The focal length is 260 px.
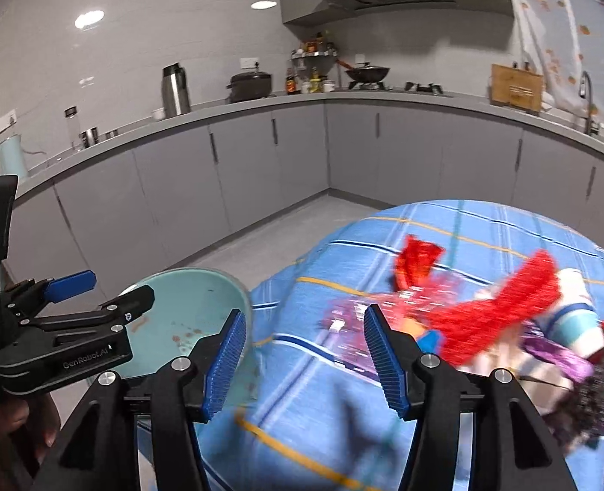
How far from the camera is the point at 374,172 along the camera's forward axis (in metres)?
1.588

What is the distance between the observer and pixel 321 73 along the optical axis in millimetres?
1982

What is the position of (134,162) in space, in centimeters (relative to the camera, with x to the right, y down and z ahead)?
(-71.8, -35.7, 93.2)

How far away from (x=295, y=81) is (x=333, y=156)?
0.826 m

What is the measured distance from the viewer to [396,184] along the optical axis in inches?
59.36

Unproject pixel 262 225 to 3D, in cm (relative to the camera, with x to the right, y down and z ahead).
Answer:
(-24.4, -12.5, 163.4)

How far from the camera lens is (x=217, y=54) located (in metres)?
1.438

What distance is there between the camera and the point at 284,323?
0.762 ft

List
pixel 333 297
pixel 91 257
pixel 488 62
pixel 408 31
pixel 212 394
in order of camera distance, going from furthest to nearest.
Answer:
pixel 408 31
pixel 488 62
pixel 91 257
pixel 333 297
pixel 212 394

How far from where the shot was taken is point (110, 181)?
0.879 metres

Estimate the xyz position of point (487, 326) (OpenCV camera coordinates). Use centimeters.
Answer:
(12.5, 5.4, 14.0)

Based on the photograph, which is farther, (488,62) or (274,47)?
(274,47)

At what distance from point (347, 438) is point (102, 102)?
5.872ft

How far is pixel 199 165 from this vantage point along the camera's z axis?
1173 millimetres

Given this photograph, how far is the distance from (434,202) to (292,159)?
4.257ft

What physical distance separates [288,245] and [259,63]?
1455 millimetres

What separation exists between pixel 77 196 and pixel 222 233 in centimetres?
81.5

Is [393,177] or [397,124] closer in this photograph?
[397,124]

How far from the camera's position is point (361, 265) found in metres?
0.286

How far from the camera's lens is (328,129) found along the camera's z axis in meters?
1.676

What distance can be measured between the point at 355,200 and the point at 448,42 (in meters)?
1.391

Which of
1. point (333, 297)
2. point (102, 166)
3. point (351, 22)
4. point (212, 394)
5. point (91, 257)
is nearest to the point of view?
point (212, 394)

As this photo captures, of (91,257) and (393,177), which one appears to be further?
(393,177)
